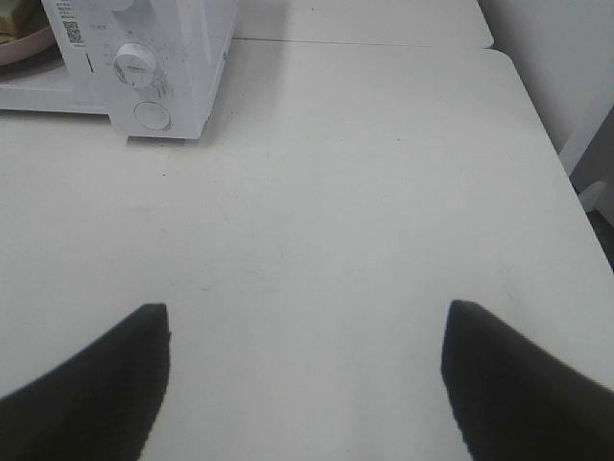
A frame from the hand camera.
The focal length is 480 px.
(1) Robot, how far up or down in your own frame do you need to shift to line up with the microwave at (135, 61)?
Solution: up: 0.043 m
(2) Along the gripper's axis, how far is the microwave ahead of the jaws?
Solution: 0.355 m
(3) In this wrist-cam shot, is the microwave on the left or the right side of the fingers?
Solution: left
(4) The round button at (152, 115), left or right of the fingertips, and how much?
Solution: left: 0.152 m
